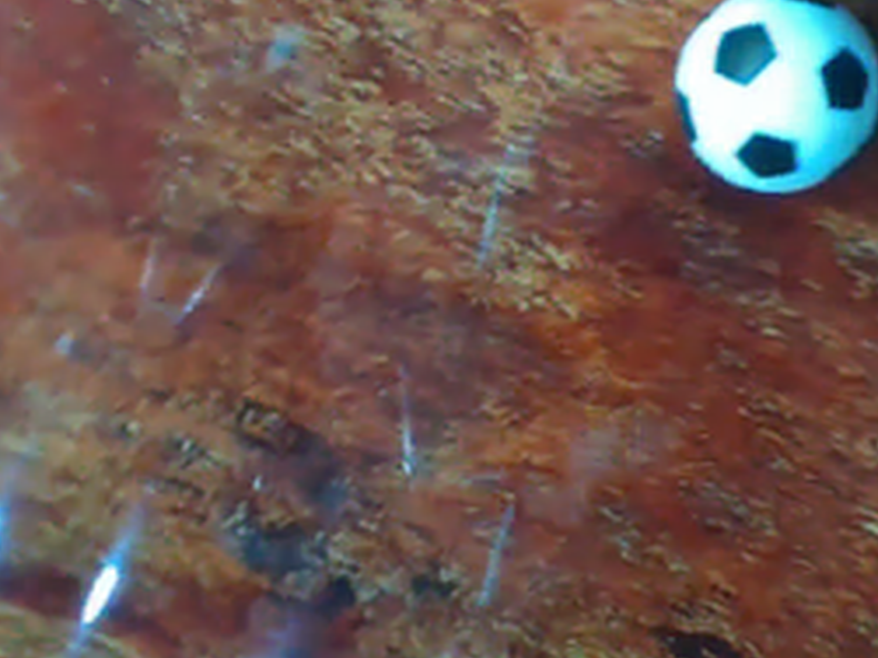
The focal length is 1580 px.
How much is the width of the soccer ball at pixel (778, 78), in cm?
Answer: The span of the soccer ball at pixel (778, 78) from edge to edge is 3.5 centimetres.
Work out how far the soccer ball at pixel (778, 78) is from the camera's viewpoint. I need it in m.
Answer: Looking through the camera, the soccer ball at pixel (778, 78) is about 0.258 metres away.
